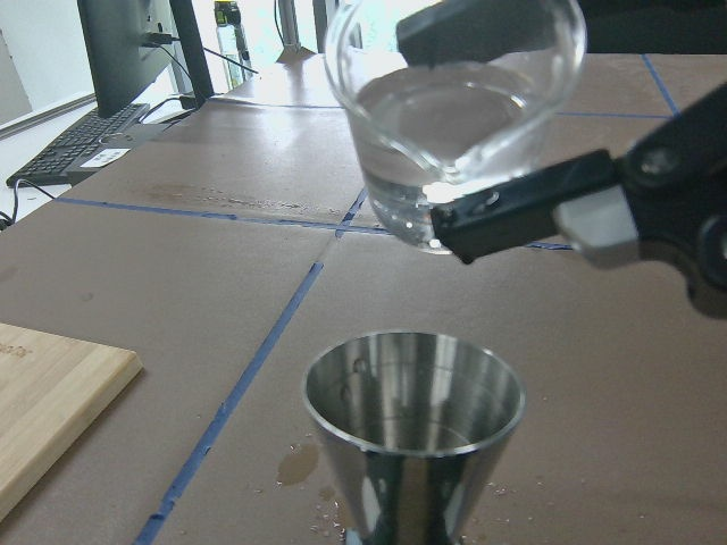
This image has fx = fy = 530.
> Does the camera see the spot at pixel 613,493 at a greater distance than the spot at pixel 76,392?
No.
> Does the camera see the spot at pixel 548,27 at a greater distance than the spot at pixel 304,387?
No.
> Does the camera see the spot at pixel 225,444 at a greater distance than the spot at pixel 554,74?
Yes.
